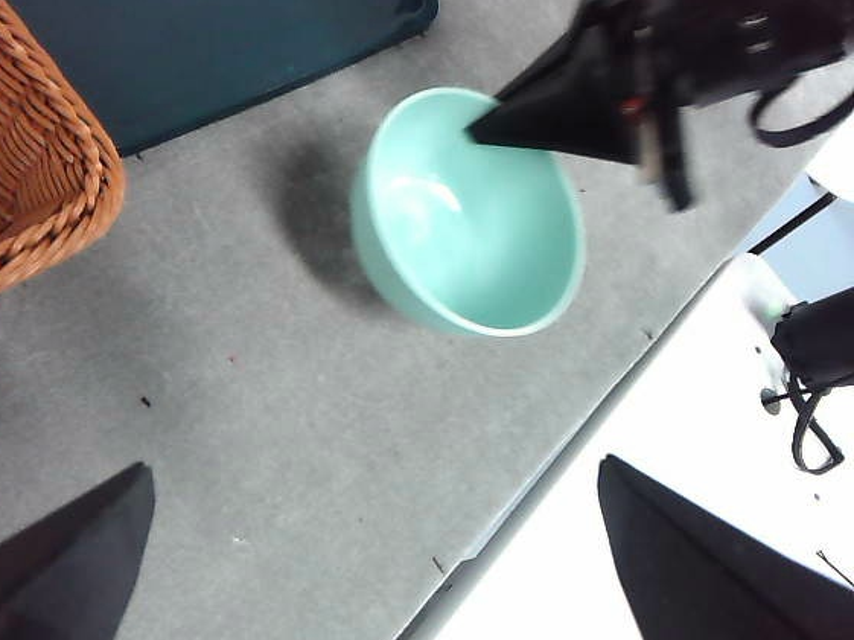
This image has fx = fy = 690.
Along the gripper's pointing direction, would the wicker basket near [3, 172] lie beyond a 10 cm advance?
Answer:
yes
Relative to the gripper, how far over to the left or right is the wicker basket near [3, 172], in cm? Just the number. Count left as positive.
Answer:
15.7
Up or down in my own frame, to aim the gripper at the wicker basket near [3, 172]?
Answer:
up
